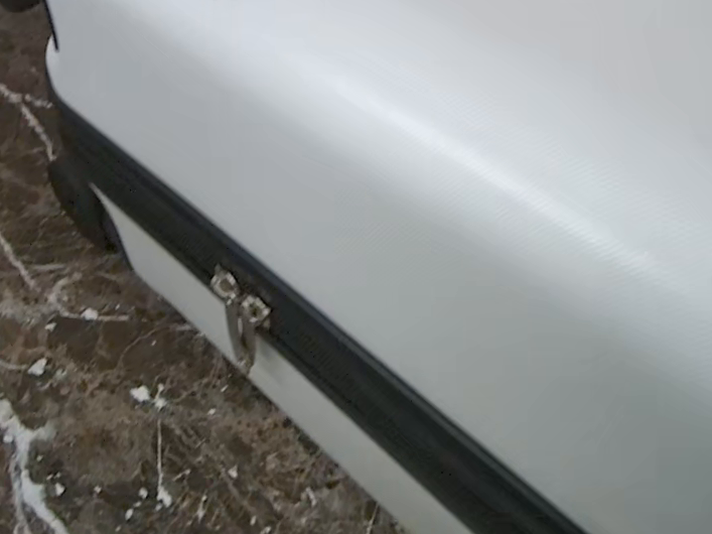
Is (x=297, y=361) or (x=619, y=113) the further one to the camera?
(x=297, y=361)

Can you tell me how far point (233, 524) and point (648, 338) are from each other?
23.0 centimetres

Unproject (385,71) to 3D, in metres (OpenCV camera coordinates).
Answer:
(0.006, -0.044, 0.163)

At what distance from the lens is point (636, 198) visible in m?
0.137

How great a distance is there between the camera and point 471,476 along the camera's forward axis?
0.199 m

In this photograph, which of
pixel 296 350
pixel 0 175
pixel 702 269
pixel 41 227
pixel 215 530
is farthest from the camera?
pixel 0 175

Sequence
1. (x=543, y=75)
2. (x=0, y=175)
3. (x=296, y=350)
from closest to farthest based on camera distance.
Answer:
(x=543, y=75) → (x=296, y=350) → (x=0, y=175)

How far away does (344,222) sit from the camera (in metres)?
0.183

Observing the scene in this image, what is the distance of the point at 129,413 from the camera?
0.345 metres

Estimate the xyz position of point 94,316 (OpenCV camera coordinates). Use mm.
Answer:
(-153, 27, 383)

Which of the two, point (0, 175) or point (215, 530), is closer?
point (215, 530)

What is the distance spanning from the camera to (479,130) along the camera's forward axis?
152mm

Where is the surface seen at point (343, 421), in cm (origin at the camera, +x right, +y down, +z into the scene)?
(-0.5, 5.2, 25.0)

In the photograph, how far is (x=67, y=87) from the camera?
0.267m

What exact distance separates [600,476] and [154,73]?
0.546ft

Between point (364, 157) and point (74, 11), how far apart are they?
13.2cm

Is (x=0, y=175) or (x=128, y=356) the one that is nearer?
(x=128, y=356)

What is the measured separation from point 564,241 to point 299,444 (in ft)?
0.731

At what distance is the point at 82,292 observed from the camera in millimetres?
394

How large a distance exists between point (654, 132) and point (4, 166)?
17.75 inches

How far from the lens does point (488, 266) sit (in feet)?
0.509

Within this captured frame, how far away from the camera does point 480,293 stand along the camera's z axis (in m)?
0.161

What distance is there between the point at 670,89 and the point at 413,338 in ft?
0.278
